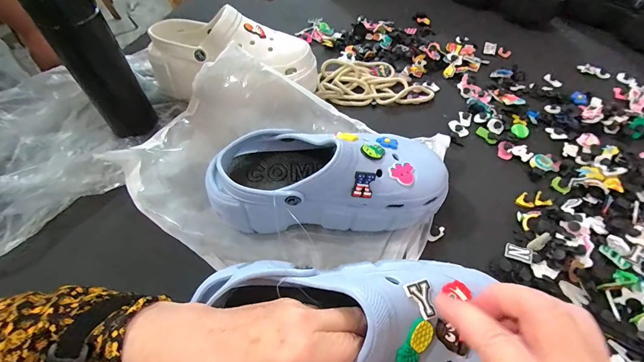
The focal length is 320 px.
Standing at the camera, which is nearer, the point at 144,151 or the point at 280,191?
the point at 280,191

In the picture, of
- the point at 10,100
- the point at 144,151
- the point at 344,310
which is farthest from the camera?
the point at 10,100

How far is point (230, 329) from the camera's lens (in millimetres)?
190

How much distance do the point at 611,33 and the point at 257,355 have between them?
2.767 feet

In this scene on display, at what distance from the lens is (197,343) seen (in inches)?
7.20

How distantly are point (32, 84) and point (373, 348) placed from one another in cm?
55.5

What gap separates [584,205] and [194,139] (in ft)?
1.65

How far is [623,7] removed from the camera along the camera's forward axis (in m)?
0.59

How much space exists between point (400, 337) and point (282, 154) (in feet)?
0.76

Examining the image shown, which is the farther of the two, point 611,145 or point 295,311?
point 611,145

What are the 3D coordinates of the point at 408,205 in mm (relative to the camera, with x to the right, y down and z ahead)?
(89, 25, 326)

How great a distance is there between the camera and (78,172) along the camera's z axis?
0.39 metres

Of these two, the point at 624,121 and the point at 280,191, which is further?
the point at 624,121

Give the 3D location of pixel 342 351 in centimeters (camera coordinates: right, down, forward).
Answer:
(1.2, 9.9, 18.3)

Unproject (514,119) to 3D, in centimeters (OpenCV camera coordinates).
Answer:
(29.6, -9.4, 48.6)

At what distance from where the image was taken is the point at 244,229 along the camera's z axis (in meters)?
0.36

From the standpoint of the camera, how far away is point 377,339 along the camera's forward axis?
190mm

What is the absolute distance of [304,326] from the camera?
0.18 meters

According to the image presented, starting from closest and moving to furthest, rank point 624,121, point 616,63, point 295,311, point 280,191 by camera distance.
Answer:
point 295,311
point 280,191
point 624,121
point 616,63

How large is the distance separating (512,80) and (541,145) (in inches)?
5.65

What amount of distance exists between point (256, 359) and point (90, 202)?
0.35m

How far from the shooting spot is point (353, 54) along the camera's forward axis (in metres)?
0.58

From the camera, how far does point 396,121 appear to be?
19.24 inches
